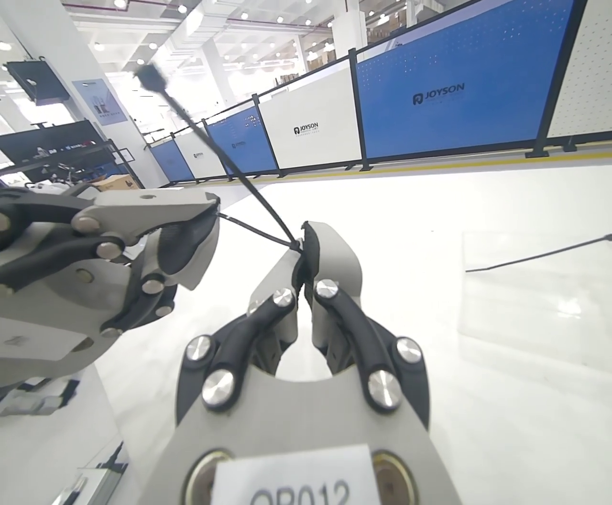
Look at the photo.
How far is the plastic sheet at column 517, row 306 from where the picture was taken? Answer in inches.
7.4 in, roughly.
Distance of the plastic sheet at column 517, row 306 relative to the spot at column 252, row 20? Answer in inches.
Looks like 242.1 in.
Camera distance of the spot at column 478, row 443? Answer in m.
Close to 0.126 m.
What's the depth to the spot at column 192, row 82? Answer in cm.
That's 423.1 cm.
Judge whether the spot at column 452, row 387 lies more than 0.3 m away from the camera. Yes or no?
no
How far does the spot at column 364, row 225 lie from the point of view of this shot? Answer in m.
I'd say 0.365 m.
